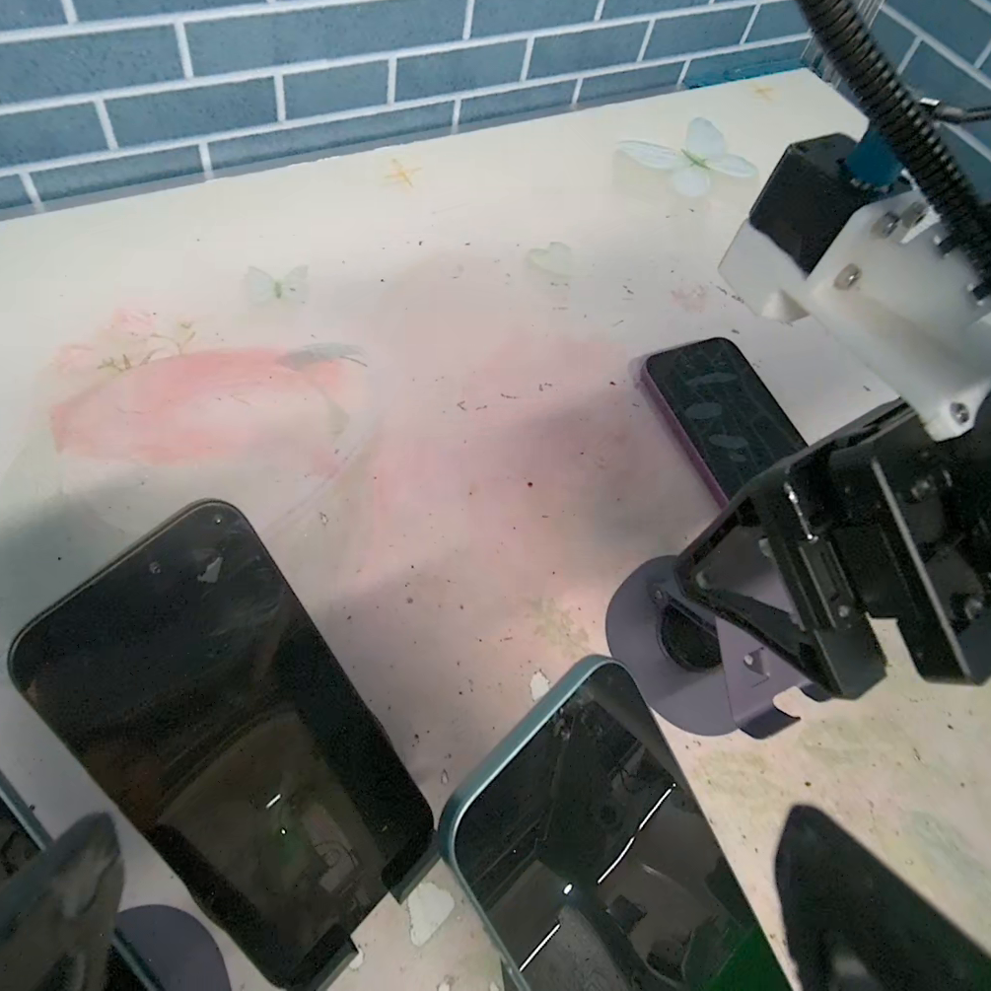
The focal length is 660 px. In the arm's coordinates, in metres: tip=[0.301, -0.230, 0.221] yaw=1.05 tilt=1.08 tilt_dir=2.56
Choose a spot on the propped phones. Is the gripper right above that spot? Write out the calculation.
Propped phones: pixel (228, 708)
Where the gripper would land: (380, 909)
Gap right in the image ≈ -0.051 m
Gap up in the image ≈ 0.045 m
Image right, in the arm's axes = (cos(yaw), sin(yaw)) = (cos(1.05), sin(1.05)) = (0.498, 0.867)
Image up, in the arm's axes = (-sin(yaw), cos(yaw)) = (-0.867, 0.498)
Move = gap right · image right + gap up · image up = -0.051 · (0.498, 0.867) + 0.045 · (-0.867, 0.498) = (-0.064, -0.022) m
Goal = tip + move = (0.301, -0.230) + (-0.064, -0.022) = (0.237, -0.252) m
Distance to move = √((-0.064)² + (-0.022)²) = 0.068 m
Lined up (within 0.02 m)? 0.068 ≥ 0.02, so no
